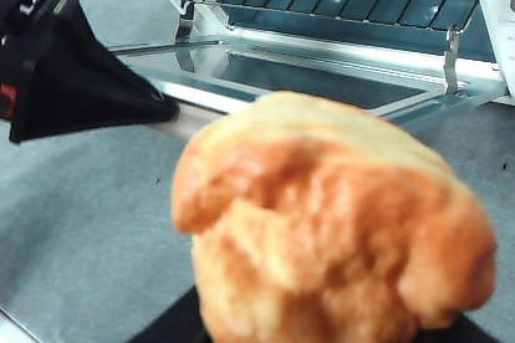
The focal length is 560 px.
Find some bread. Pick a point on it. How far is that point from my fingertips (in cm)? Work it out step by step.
Where the fingertips would meet: at (312, 264), depth ≈ 12.3 cm
Bread: at (331, 256), depth ≈ 7.7 cm
Forward = object depth − fingertip depth = 7.7 − 12.3 = -4.6 cm
Right of the fingertips ≈ 0.2 cm
Down from the fingertips ≈ -1.2 cm
Total distance = √(forward² + right² + down²) = √((-4.6)² + 0.2² + (-1.2)²) = 4.8 cm
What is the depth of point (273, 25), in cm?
53.7
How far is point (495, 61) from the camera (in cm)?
37.6
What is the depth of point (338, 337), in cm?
7.7
